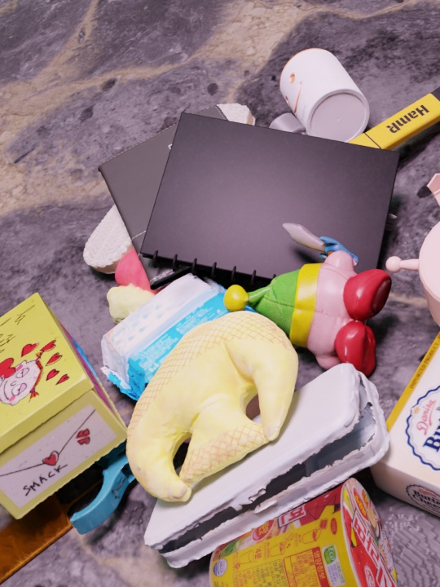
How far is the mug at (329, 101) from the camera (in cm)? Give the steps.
Edge pixels: (294, 55), (353, 138)
Actual size ≈ 12.5 cm
Size in the image = √((353 − 294)² + (138 − 55)²) = 102 px
Focal length ≈ 750 px
Distance from the camera = focal length × actual size / size in the image = 750 × 12.5 / 102 = 91.9 cm
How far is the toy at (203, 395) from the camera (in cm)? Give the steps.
Edge pixels: (128, 462), (294, 347)
Actual size ≈ 16.3 cm
Size in the image = √((294 − 128)² + (462 − 347)²) = 202 px
Distance from the camera = focal length × actual size / size in the image = 750 × 16.3 / 202 = 60.5 cm
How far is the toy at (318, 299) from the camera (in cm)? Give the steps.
Edge pixels: (229, 286), (371, 373)
Actual size ≈ 15.0 cm
Size in the image = √((371 − 229)² + (373 − 286)²) = 167 px
Distance from the camera = focal length × actual size / size in the image = 750 × 15.0 / 167 = 67.4 cm
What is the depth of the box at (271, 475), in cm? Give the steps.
Edge pixels: (147, 546), (376, 388)
Actual size ≈ 21.7 cm
Size in the image = √((376 − 147)² + (546 − 388)²) = 278 px
Distance from the camera = focal length × actual size / size in the image = 750 × 21.7 / 278 = 58.5 cm
